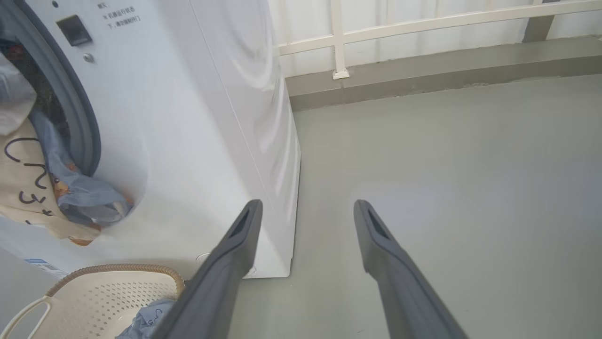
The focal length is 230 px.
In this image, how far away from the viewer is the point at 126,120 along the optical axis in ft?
0.771

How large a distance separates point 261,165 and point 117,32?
20.9 cm

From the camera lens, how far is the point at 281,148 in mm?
463

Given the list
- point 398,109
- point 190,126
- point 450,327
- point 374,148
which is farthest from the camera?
point 398,109

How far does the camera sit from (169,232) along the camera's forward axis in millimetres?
345

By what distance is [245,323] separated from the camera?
40.2 cm

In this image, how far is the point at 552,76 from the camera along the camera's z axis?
80.6 cm

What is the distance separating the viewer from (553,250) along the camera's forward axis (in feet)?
1.260

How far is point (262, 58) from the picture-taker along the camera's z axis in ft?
1.284

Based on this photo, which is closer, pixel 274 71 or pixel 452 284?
pixel 452 284

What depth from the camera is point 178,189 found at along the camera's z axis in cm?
28.1

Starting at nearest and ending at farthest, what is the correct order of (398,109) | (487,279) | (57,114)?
(57,114), (487,279), (398,109)

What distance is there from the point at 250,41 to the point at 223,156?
19.5 cm

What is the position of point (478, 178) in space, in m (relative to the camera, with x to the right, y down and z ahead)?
(0.416, 0.023, 0.534)

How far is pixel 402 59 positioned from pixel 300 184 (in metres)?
0.785

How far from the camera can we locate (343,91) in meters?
0.892

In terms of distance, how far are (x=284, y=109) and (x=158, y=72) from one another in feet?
1.176

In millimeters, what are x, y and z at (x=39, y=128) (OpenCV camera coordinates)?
(-306, -47, 258)

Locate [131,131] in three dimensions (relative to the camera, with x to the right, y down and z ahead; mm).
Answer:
(-178, -39, 243)

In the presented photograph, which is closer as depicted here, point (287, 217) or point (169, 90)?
point (169, 90)

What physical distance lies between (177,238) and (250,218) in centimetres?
32.6

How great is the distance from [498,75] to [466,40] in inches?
9.31

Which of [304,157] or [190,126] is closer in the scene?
[190,126]
